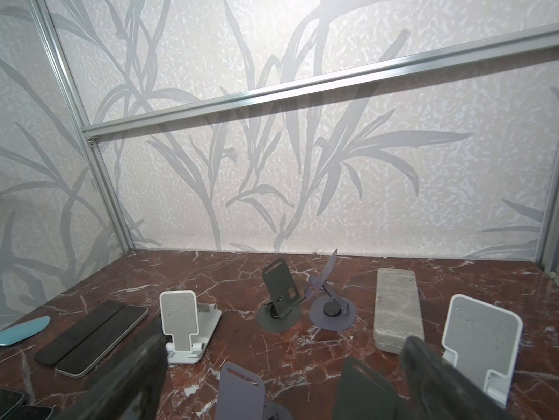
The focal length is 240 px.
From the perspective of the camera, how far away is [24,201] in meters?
0.65

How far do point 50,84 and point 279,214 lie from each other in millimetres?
766

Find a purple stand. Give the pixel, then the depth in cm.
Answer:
(241, 393), 23.7 cm

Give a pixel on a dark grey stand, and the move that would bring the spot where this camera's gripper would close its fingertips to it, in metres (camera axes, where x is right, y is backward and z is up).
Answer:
(364, 393), offset (0.086, -0.144, -0.124)

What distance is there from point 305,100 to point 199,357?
1.734ft

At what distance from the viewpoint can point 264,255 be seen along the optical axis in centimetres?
65.9

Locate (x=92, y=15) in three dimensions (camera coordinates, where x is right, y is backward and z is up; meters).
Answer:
(-0.513, -0.654, 0.496)

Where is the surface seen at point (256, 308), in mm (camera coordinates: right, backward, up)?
(-45, -474, -184)

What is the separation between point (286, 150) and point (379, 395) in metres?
0.50

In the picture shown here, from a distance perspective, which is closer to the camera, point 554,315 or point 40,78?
point 554,315

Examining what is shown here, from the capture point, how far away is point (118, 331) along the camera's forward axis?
461mm

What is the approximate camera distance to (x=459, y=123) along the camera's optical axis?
0.47 meters

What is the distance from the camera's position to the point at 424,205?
1.780ft

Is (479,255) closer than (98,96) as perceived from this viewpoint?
Yes

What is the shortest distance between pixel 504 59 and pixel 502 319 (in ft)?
1.42

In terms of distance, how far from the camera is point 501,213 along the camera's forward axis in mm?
498

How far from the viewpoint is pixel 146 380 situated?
0.268 ft

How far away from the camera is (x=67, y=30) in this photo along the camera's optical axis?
0.69 m

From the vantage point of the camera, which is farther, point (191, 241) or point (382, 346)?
point (191, 241)
